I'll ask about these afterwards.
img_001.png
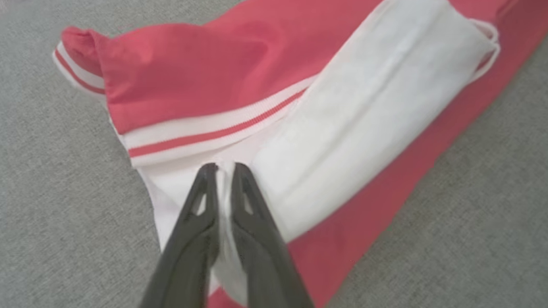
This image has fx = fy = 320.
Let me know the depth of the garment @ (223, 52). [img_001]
around 14.4 cm
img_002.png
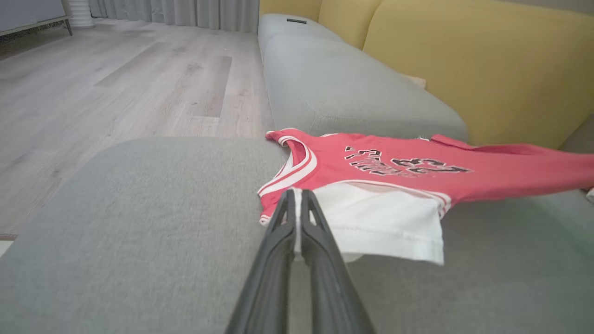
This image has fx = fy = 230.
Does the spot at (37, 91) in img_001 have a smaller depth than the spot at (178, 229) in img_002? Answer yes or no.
yes
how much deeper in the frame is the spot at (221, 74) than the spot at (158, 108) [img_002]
around 51.9 cm
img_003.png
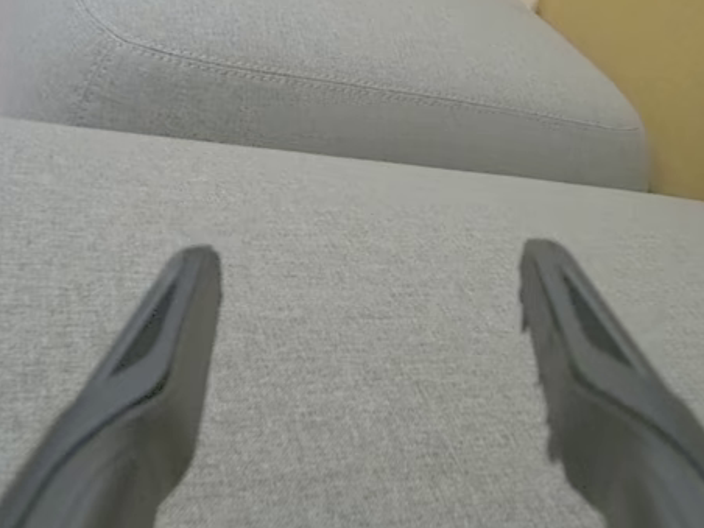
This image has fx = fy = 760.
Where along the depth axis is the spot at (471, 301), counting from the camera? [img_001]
around 14.7 cm
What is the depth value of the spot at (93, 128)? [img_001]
around 16.4 cm
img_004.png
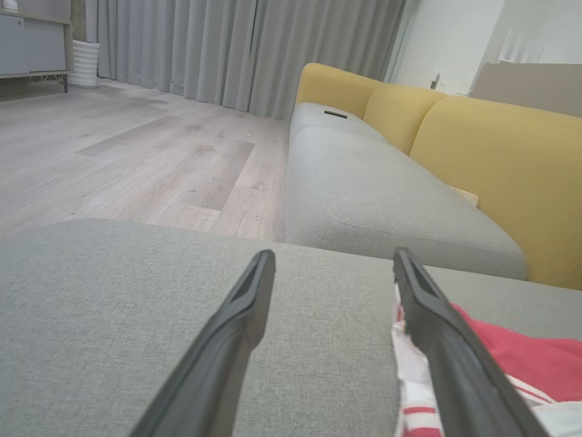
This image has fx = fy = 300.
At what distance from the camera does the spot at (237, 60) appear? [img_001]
around 14.7 cm
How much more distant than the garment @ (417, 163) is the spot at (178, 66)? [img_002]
around 132.3 cm
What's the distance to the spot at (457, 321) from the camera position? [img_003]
around 27.4 cm
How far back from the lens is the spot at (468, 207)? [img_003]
around 36.3 cm
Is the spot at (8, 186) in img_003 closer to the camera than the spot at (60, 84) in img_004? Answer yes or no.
yes
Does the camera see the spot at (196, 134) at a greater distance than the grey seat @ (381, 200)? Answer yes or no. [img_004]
yes
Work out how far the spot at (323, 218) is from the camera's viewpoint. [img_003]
around 31.1 cm
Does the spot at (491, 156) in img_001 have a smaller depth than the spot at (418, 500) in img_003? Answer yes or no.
yes
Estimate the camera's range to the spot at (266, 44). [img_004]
around 330.2 cm
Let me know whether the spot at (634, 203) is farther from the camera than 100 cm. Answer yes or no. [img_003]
no
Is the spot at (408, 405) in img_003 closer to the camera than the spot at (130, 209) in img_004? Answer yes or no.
yes
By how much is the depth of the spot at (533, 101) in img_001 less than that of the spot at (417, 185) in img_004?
66.3 cm
